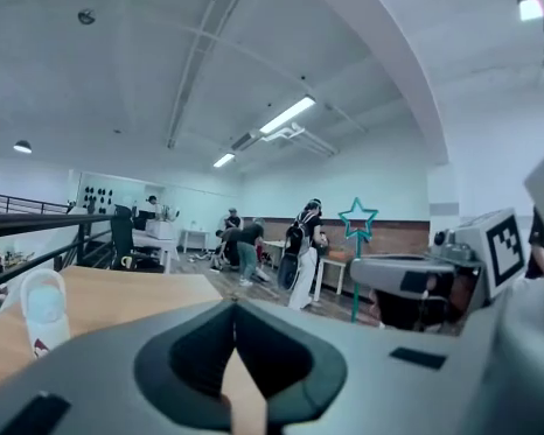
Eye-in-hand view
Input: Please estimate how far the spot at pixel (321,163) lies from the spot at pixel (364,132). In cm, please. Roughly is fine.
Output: The distance is about 109 centimeters.
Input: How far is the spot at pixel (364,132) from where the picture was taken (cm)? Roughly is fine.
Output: Depth: 305 centimeters.
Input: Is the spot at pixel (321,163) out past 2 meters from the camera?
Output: yes
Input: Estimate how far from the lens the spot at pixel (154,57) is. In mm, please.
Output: The camera is 1678 millimeters from the spot at pixel (154,57).
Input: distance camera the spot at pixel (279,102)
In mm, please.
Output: Roughly 2870 millimeters.
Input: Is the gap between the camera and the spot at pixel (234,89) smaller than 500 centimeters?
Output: yes
